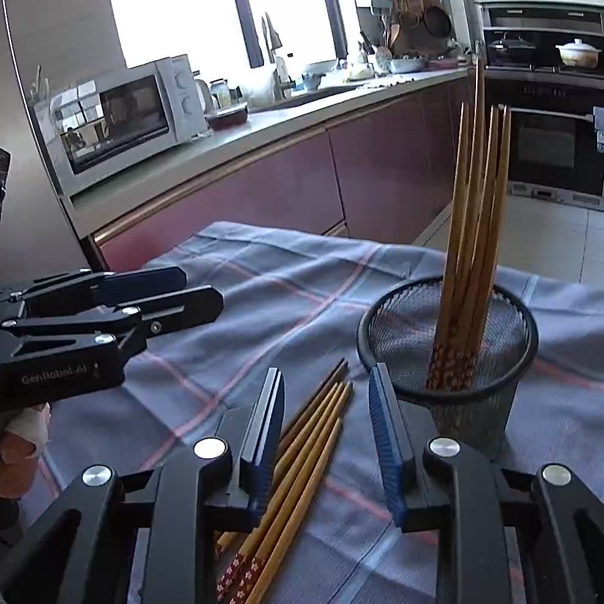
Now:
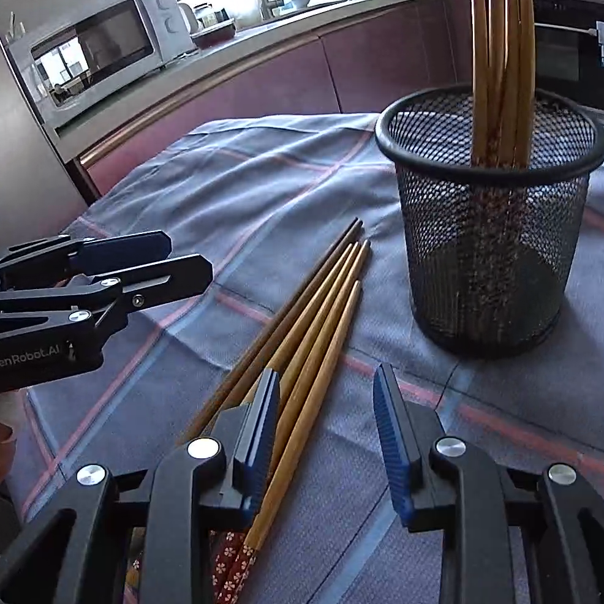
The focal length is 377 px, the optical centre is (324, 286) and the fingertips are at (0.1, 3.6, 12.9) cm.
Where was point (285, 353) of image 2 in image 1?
[281, 469]
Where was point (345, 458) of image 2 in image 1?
[320, 554]
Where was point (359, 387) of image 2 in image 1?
[334, 504]
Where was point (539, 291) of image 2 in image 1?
[480, 441]
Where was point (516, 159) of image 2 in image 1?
[468, 351]
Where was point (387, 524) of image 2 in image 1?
[347, 602]
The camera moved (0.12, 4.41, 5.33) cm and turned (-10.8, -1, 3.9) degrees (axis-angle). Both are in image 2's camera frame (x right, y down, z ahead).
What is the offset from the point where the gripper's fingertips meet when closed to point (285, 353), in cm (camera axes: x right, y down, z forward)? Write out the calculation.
Same point in image 1: (281, 469)
Lens distortion: too large to triangulate
Depth ~ 18.3 cm
Right of the camera = (x - centre x) * depth / focal length = (285 - 324) * 18.3 / 377 = -1.9 cm
Down from the camera = (y - centre y) * depth / focal length = (353 - 286) * 18.3 / 377 = 3.3 cm
Offset = (right, down, depth) - fingertips = (-1.9, 3.3, 18.3) - (0.1, 3.6, 12.9) = (-2.0, -0.3, 5.4) cm
Between the fingers? no
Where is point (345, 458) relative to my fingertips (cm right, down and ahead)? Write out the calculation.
Same point in image 1: (320, 554)
Lens distortion: too large to triangulate
Depth ~ 14.3 cm
Right of the camera ~ 0.9 cm
Down from the camera ~ 7.1 cm
Offset = (right, down, depth) - fingertips = (0.9, 7.1, 14.3) - (0.1, 3.6, 12.9) = (0.8, 3.5, 1.4) cm
Between the fingers? no
